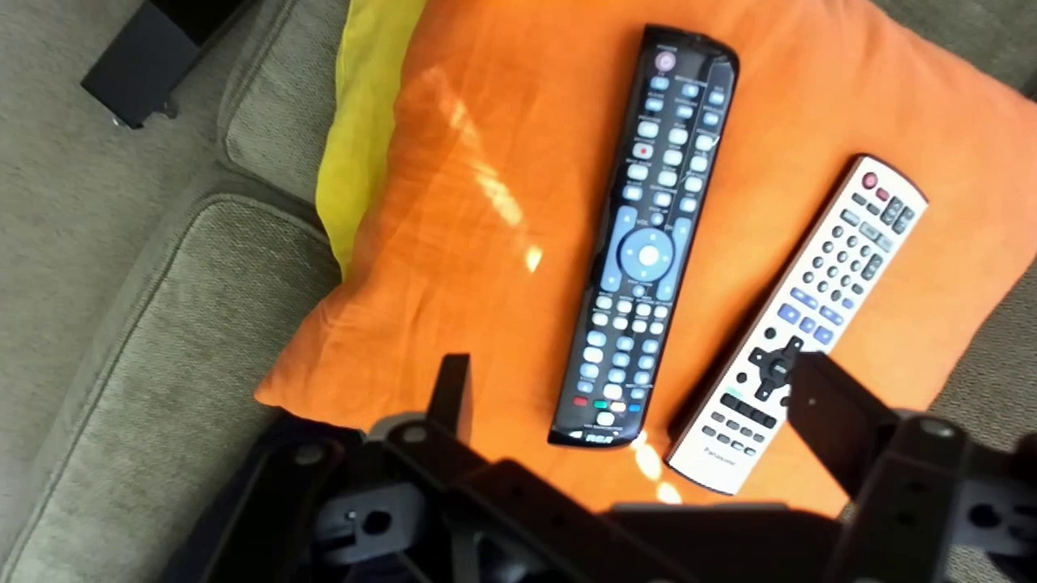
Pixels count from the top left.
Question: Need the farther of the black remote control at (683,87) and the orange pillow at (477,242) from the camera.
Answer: The orange pillow.

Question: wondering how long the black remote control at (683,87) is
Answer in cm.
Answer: Approx. 20.0 centimeters.

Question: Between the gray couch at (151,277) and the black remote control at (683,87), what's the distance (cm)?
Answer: Approx. 45.1 centimeters.

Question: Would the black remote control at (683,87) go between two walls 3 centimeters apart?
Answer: No.

